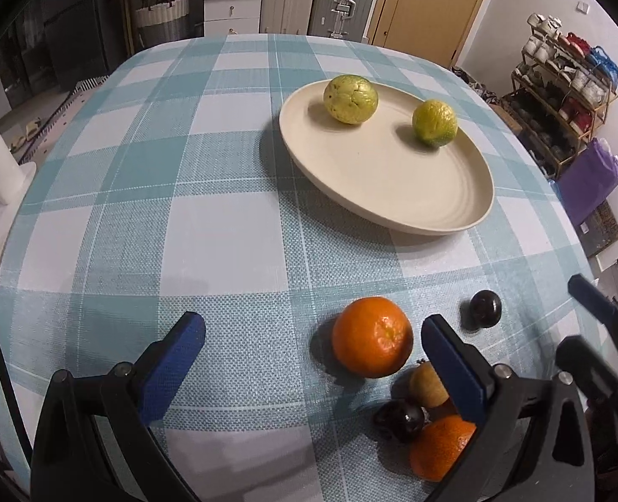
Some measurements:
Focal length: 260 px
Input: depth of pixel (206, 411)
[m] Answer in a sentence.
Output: Relative to the camera, pixel (206, 411) sits at a depth of 0.120 meters.
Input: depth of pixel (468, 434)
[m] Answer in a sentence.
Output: Relative to the camera, pixel (468, 434) sits at a depth of 0.090 meters.
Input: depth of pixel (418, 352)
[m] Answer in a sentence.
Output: Relative to the camera, pixel (418, 352) sits at a depth of 0.154 meters.
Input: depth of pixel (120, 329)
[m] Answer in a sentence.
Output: Relative to the camera, pixel (120, 329) sits at a depth of 0.131 meters.
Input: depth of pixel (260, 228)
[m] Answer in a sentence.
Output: Relative to the camera, pixel (260, 228) sits at a depth of 0.182 meters.
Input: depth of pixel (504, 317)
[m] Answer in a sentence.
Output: Relative to the camera, pixel (504, 317) sits at a depth of 0.175 meters.
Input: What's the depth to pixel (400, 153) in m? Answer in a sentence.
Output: The photo places pixel (400, 153) at a depth of 0.242 meters.
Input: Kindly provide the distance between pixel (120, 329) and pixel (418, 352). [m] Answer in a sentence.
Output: The segment joining pixel (120, 329) and pixel (418, 352) has a length of 0.198 meters.
